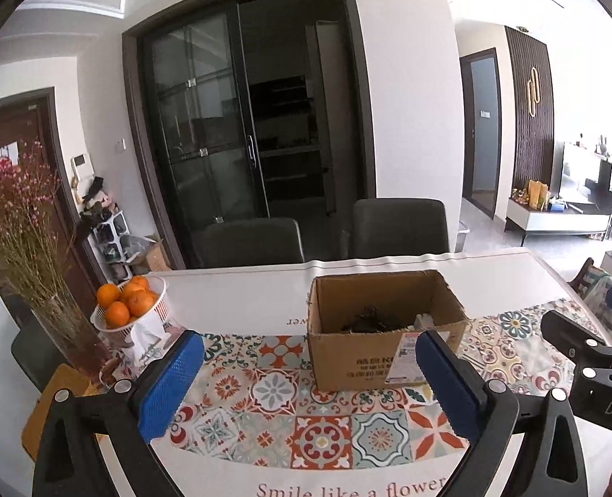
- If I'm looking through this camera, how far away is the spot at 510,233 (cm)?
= 220.9
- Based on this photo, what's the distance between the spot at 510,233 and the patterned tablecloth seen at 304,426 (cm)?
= 298.8
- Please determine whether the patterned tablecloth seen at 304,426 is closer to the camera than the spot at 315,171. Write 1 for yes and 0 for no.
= 1
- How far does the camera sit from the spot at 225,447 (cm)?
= 31.6
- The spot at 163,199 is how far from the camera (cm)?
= 170.8
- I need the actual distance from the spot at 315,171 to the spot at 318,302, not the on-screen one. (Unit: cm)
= 309.0
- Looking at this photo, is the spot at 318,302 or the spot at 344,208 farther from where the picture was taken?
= spot at 344,208
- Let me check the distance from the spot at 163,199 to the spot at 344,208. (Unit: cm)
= 135.5
